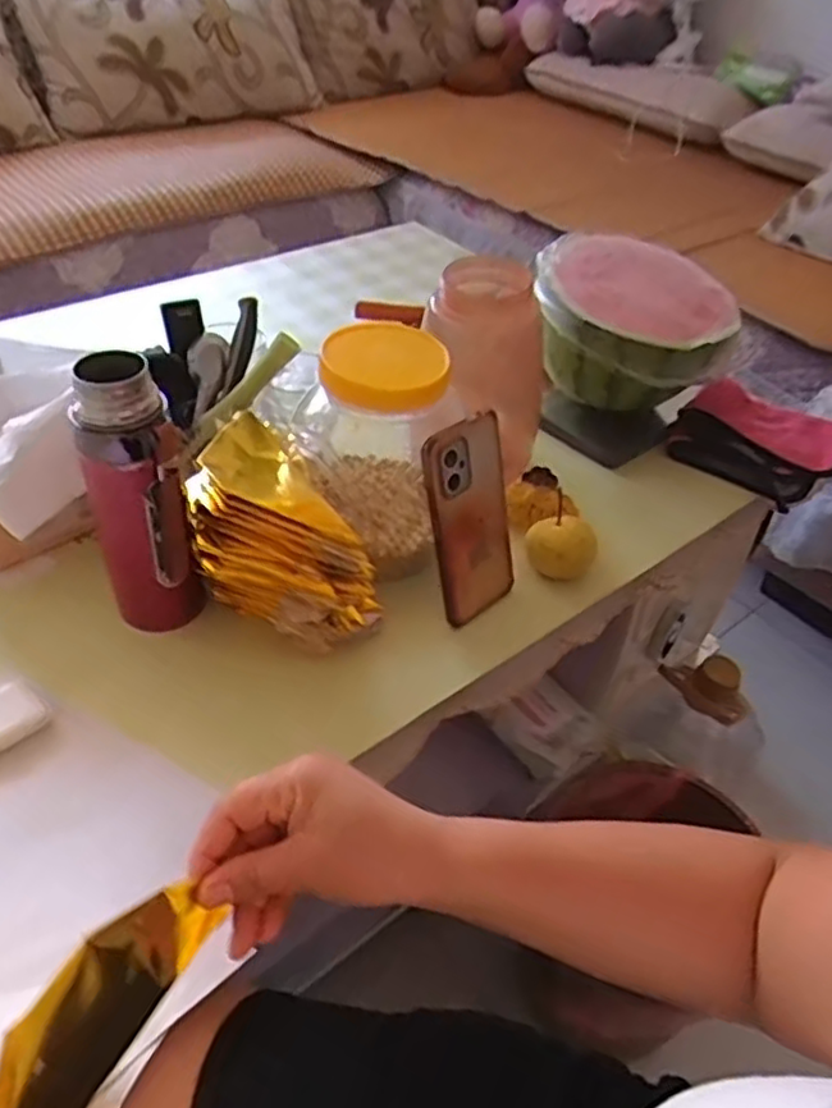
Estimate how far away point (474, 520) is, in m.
0.60
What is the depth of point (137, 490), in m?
0.53
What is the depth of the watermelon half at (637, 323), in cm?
81.1
